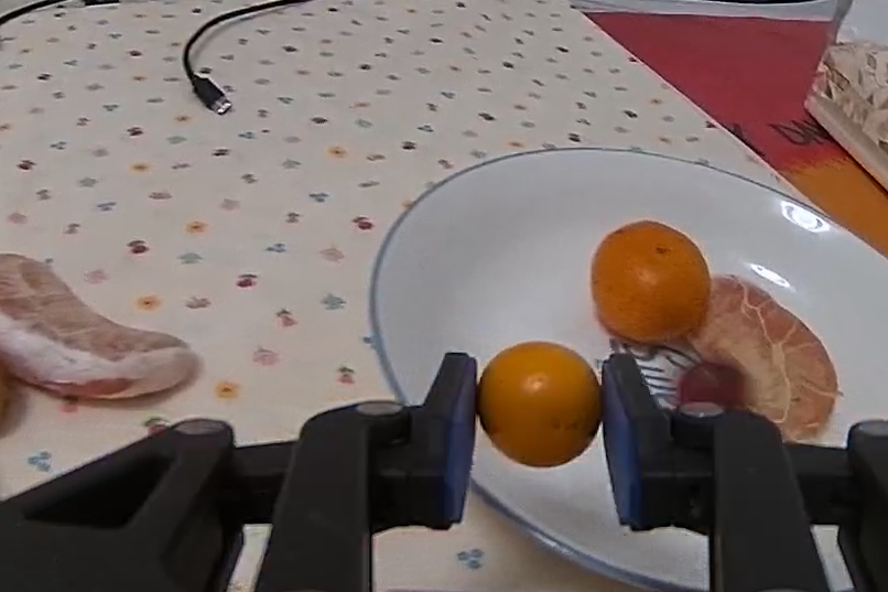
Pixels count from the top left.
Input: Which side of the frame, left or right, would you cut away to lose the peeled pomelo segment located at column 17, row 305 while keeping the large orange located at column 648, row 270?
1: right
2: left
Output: 2
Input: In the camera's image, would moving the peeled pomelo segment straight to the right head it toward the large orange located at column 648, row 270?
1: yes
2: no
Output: 1
